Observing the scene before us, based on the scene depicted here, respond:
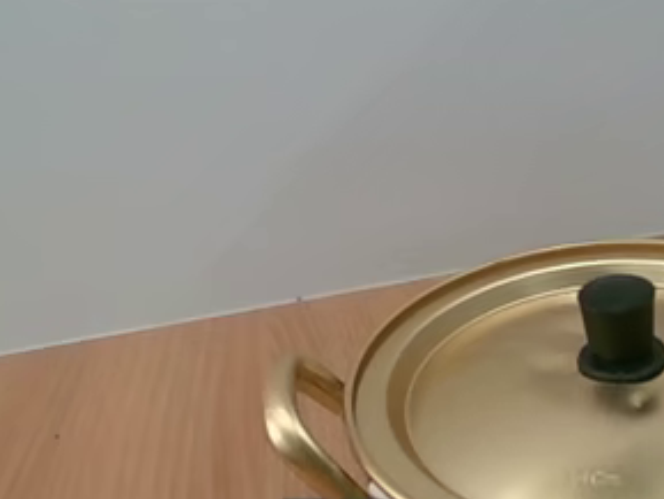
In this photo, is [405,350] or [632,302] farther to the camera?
[405,350]

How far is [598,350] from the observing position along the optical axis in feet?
0.850

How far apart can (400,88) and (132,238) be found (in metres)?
0.163

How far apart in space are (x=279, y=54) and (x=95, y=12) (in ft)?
0.286

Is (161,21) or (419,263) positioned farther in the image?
(419,263)

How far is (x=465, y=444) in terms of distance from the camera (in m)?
0.253

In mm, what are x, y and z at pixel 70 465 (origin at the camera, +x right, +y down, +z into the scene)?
(-115, 97, 405)

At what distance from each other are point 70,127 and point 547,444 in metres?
0.315

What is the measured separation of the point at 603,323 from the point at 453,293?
8.6cm

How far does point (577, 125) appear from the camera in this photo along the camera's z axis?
1.555 ft

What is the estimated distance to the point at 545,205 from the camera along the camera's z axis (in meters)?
0.492

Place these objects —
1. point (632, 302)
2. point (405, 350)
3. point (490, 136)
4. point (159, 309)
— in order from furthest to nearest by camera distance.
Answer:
point (159, 309) → point (490, 136) → point (405, 350) → point (632, 302)

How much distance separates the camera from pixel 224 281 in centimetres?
50.5

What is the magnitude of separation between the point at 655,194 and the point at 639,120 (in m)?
0.045

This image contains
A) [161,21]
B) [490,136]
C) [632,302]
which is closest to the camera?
[632,302]

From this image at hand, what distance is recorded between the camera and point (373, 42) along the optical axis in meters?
0.454

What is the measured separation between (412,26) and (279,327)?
0.171 meters

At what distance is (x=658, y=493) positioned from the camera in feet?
0.710

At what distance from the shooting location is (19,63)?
0.452 m

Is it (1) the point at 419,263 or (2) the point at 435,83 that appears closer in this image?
(2) the point at 435,83

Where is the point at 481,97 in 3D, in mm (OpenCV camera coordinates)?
(79, -78, 466)

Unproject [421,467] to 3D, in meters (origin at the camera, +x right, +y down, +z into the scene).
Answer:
(0.025, 0.061, 0.246)

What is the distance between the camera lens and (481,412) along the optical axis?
0.263m
